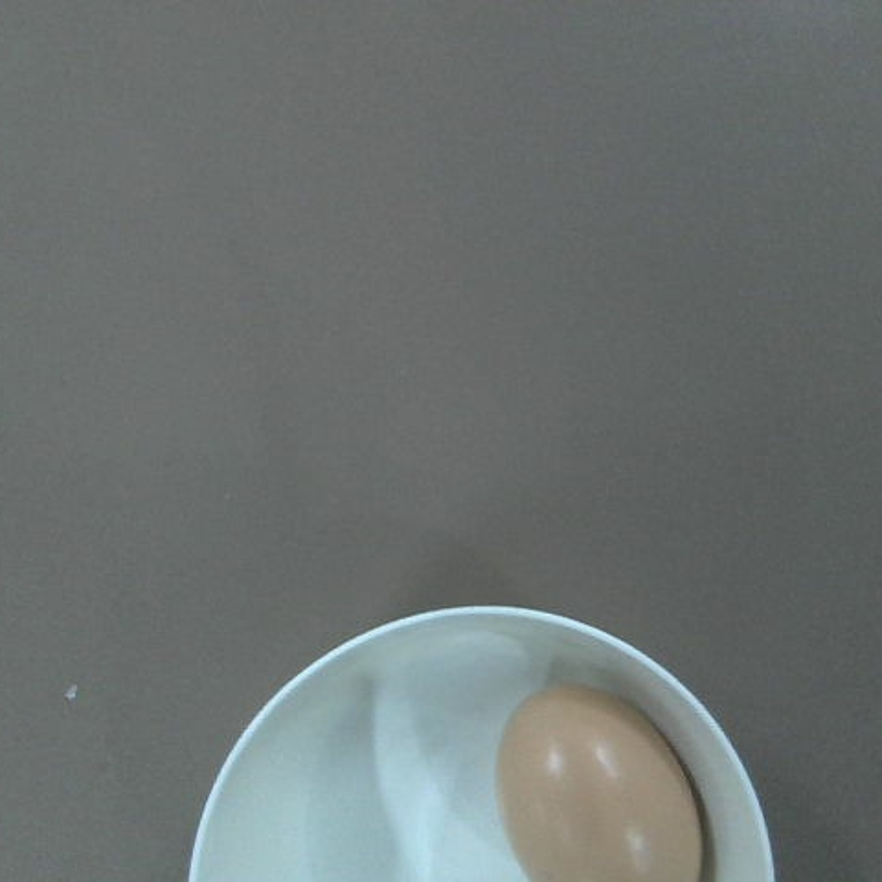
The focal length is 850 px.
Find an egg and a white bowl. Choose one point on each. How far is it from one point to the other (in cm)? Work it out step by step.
Egg: pixel (598, 807), depth ≈ 18.6 cm
White bowl: pixel (357, 780), depth ≈ 21.5 cm
Offset in the image plane ≈ 5.6 cm
Depth offset = 21.5 - 18.6 = 2.9 cm
Total distance = sqrt(offset in the image plane^2 + depth offset^2) = sqrt(5.6^2 + 2.9^2) = 6.3 cm
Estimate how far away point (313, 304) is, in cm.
23.6
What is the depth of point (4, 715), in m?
0.224
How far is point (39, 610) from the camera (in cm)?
22.6
